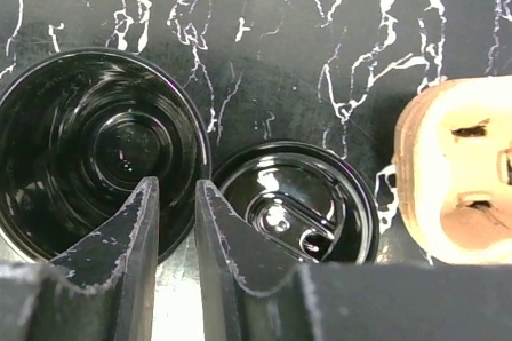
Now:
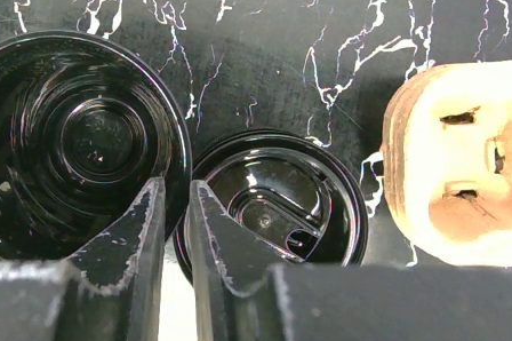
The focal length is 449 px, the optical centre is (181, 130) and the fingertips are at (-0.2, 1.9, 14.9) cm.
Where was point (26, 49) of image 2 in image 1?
[67, 64]
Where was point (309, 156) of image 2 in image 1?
[322, 163]
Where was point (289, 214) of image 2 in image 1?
[304, 218]
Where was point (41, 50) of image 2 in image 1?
[79, 66]
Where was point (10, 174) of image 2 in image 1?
[48, 179]
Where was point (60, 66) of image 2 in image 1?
[95, 81]
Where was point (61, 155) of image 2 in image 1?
[93, 163]
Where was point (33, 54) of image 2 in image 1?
[73, 69]
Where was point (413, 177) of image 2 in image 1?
[423, 187]
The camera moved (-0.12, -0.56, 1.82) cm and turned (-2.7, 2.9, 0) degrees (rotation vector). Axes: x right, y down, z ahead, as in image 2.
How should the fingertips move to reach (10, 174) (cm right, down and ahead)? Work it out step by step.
Same point in image 1: (48, 179)
Lens distortion: small
Without the rotation = (48, 179) rotated by (2.7, -2.9, 0) degrees = (23, 158)
Shift in y = 158 - 174 = -16 px
Pixels from centre = 158 - 130 = 28 px
Depth = (focal length * move down - pixels from centre * move ahead) / shift = (449 * (-0.56) - 28 * 1.82) / (-16) = (-251.44 - 50.96) / (-16) = -302.4 / (-16) = 18.9 cm
Right of the camera = (x - centre x) * depth / focal length = (10 - 181) * 18.9 / 449 = -7.2 cm
Down from the camera = (y - centre y) * depth / focal length = (174 - 130) * 18.9 / 449 = 1.9 cm
From the fingertips = (right, down, depth) - fingertips = (-7.2, 1.9, 18.9) - (-0.2, 1.9, 14.9) = (-7.0, 0.0, 4.0) cm
Between the fingers? no
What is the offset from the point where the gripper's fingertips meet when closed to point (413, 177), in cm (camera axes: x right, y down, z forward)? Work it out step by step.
Same point in image 1: (423, 187)
Lens distortion: small
Without the rotation = (423, 187) rotated by (2.7, -2.9, 0) degrees = (393, 164)
Shift in x = 393 - 413 = -20 px
Pixels from centre = 393 - 181 = 212 px
Depth = (focal length * move right - pixels from centre * move ahead) / shift = (449 * (-0.12) - 212 * 1.82) / (-20) = (-53.88 - 385.84) / (-20) = -439.72 / (-20) = 22.0 cm
Right of the camera = (x - centre x) * depth / focal length = (413 - 181) * 22.0 / 449 = 11.4 cm
Down from the camera = (y - centre y) * depth / focal length = (177 - 130) * 22.0 / 449 = 2.3 cm
From the fingertips = (right, down, depth) - fingertips = (11.4, 2.3, 22.0) - (-0.2, 1.9, 14.9) = (11.6, 0.4, 7.1) cm
Between the fingers? no
